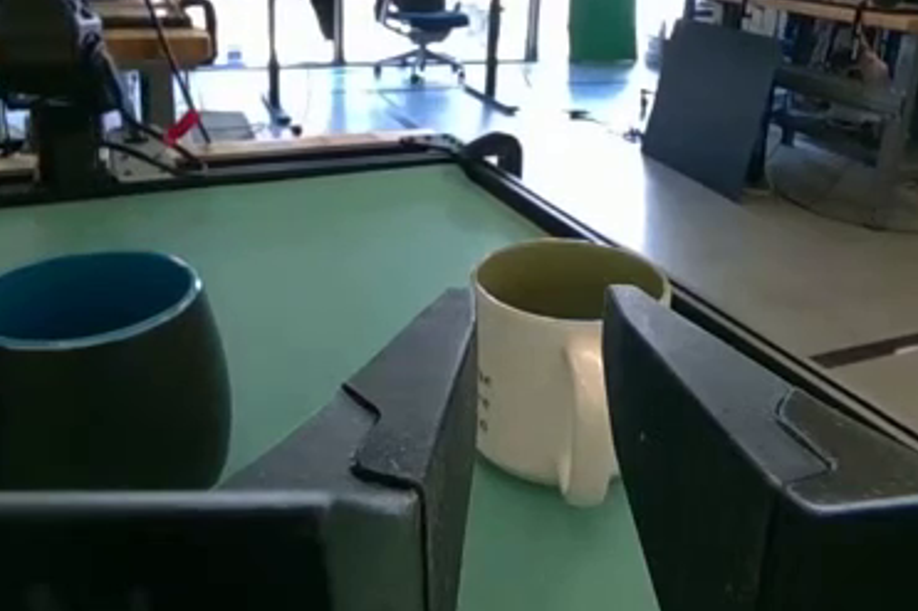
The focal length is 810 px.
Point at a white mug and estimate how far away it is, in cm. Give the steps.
Pixel: (543, 280)
Opposite edges: (514, 473), (584, 244)
Apparent size = √((584 − 514)² + (473 − 244)²) = 239 px
Physical size ≈ 12.1 cm
Depth = focal length × physical size ÷ apparent size = 810 × 12.1 ÷ 239 = 41.0 cm
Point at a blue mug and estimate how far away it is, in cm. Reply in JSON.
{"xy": [80, 392], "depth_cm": 25.3}
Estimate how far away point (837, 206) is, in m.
3.114
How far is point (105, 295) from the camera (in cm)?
31.9
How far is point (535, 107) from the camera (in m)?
4.099
